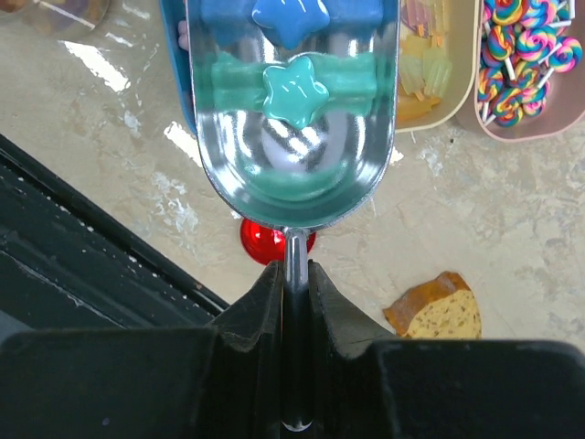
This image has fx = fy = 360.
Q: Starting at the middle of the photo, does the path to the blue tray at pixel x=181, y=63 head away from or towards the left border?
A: Towards.
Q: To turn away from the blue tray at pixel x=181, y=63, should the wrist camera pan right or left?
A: Right.
